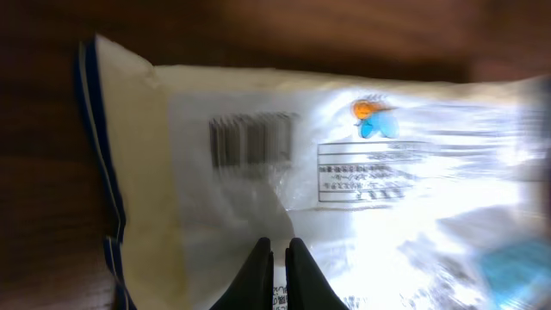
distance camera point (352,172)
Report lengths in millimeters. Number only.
127
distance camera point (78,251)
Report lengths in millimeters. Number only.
94
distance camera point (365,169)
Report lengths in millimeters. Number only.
130
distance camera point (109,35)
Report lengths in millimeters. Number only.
94
